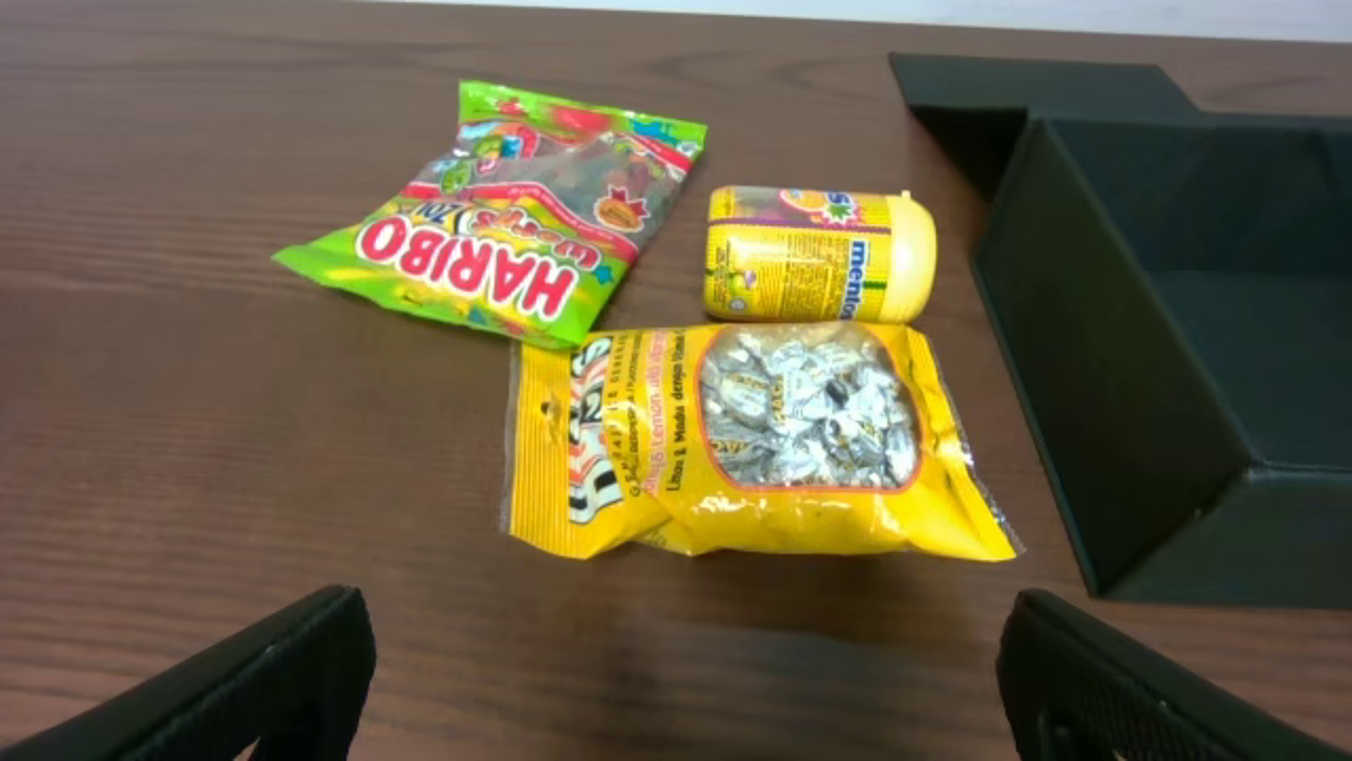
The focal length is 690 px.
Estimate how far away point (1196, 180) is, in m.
0.299
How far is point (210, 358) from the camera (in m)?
0.290
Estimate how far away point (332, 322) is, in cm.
30.6
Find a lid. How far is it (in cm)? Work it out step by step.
Position in the image: (913, 223)
Edge pixels: (903, 322), (914, 199)
Span in pixels = √((914 − 903)² + (322 − 199)²) = 123 px
Real span ≈ 5.0 cm
Distance = focal length × real span / span in pixels = 690 × 5.0 / 123 = 28.0 cm
